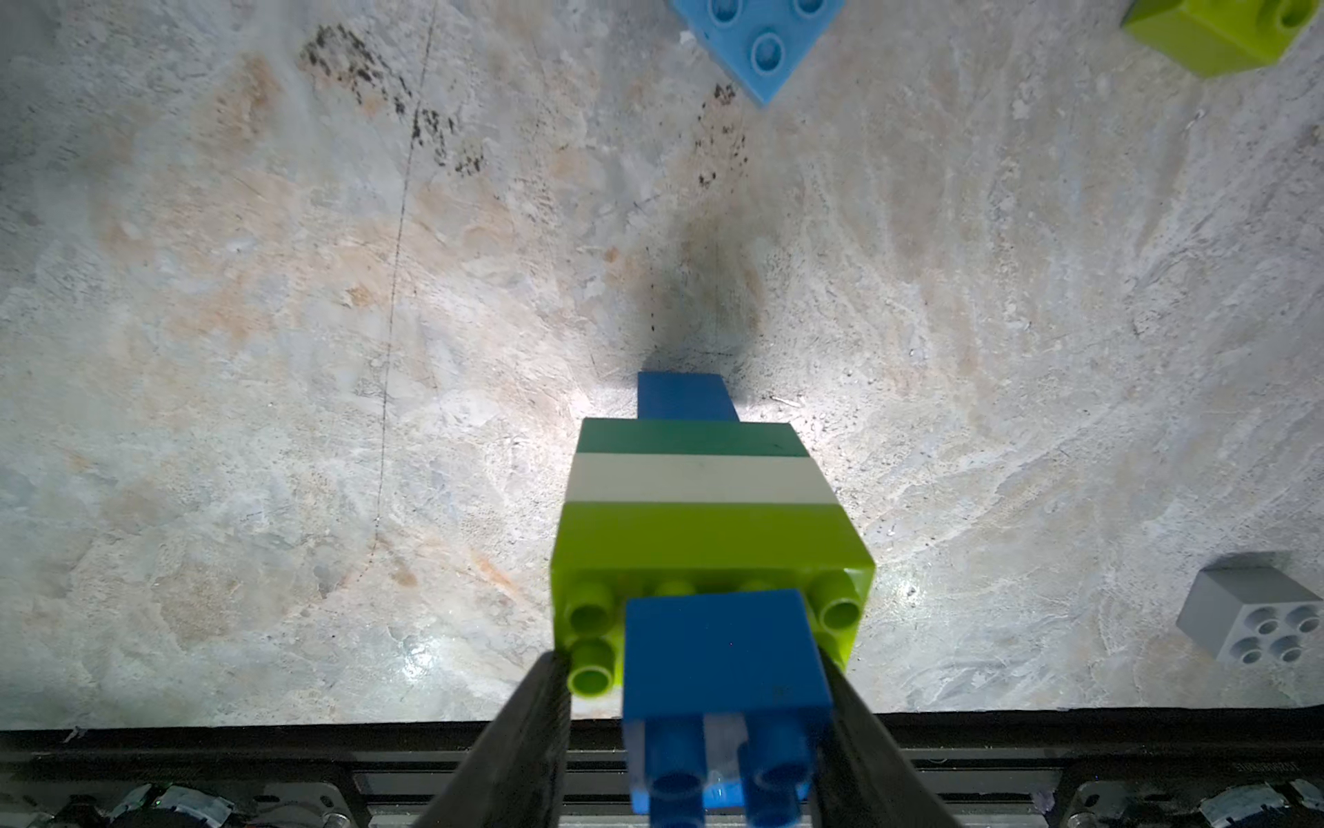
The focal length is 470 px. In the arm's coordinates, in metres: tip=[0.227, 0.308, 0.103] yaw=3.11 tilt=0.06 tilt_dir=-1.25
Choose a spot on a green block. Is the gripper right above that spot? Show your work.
Green block: at (1220, 36)
Spot straight below the gripper: (677, 673)
Gap right in the picture: about 0.138 m
Gap up in the picture: about 0.121 m
Picture right, in the arm's axes = (cos(yaw), sin(yaw)) = (cos(3.11), sin(3.11)) = (-1.000, 0.032)
Picture up, in the arm's axes = (-sin(yaw), cos(yaw)) = (-0.032, -1.000)
Move = gap right * picture right + gap up * picture up = 0.138 * (-1.000, 0.032) + 0.121 * (-0.032, -1.000) = (-0.142, -0.117) m
New position = tip + move = (0.227, 0.308) + (-0.142, -0.117) = (0.085, 0.191) m
Length of the move = sqrt((-0.142)^2 + (-0.117)^2) = 0.184 m
Lined up (within 0.02 m)? 0.184 >= 0.02, so no
